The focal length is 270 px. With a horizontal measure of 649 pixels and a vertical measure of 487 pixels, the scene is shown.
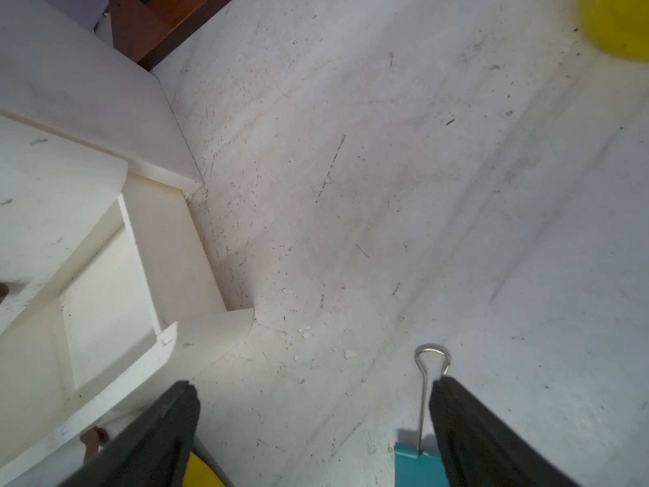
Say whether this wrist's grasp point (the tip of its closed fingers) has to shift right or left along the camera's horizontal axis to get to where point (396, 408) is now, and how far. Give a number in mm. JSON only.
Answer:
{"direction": "right", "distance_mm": 51}

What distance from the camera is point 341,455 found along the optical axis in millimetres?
193

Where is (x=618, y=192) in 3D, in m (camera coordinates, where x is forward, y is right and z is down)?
(0.154, 0.157, -0.026)

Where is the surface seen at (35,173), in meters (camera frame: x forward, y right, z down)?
(0.152, -0.173, -0.039)

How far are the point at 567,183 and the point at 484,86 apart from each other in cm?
7.5

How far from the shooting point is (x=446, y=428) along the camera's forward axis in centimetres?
8.9

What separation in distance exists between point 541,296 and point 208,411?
263 millimetres

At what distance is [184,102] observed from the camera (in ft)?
0.96

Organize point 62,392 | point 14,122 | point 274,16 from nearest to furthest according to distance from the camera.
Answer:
point 14,122, point 274,16, point 62,392

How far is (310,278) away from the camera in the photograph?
0.22 m

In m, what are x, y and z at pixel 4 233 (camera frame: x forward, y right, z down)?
(0.168, -0.211, -0.006)

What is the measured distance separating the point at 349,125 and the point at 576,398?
0.21 meters

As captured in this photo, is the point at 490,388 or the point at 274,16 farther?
the point at 274,16

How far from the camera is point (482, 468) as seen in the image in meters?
0.07

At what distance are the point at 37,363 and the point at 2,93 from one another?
11.09 inches

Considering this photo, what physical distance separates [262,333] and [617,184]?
0.24 metres

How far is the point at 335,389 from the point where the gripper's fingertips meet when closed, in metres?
0.12

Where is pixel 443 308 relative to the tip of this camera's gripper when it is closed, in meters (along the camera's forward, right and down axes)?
(0.083, 0.080, -0.010)

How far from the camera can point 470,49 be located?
189mm

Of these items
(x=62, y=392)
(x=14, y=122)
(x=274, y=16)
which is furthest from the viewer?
(x=62, y=392)

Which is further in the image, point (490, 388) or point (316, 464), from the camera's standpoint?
point (316, 464)

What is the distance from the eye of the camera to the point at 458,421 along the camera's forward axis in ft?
0.27

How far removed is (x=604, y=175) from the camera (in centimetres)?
15.7

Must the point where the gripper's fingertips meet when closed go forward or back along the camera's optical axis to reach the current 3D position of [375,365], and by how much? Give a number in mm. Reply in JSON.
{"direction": "forward", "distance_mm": 95}

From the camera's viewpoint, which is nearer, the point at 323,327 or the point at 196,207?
the point at 323,327

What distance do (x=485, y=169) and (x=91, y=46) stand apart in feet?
1.14

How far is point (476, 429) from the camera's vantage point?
7.4cm
